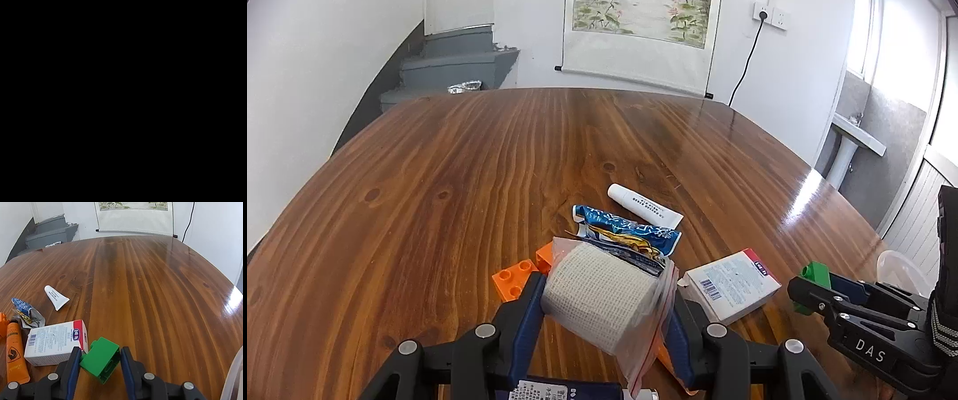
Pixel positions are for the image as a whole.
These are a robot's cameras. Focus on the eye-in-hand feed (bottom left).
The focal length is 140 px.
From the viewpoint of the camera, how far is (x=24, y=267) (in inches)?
16.90

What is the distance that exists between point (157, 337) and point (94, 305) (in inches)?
4.49

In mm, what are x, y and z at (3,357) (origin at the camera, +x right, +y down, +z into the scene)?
(-175, 82, 136)

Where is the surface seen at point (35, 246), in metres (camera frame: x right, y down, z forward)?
(-1.172, -0.817, 1.548)

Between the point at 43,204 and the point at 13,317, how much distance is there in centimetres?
204.2

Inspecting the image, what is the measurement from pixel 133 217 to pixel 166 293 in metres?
1.09

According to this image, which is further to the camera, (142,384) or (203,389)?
(203,389)

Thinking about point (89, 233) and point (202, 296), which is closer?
point (202, 296)

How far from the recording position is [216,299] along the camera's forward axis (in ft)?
0.76

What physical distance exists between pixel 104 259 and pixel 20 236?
1.95m

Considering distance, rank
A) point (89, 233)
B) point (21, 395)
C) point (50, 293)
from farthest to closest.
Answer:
point (89, 233) → point (50, 293) → point (21, 395)

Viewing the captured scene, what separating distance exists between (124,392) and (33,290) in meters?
0.30

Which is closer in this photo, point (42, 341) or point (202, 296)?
point (42, 341)

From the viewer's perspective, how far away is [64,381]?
0.06 metres

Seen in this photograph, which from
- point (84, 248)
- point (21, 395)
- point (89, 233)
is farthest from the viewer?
point (89, 233)

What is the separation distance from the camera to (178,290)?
25.4 centimetres

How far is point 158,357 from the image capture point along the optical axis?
14.7 centimetres

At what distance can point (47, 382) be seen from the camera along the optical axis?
58mm

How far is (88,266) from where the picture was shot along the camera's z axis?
34.9cm

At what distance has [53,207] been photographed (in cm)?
136.9

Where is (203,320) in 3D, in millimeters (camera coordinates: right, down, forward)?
(134, 26, 190)

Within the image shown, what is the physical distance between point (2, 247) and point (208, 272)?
2.08m

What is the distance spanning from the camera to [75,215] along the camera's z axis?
127.0cm
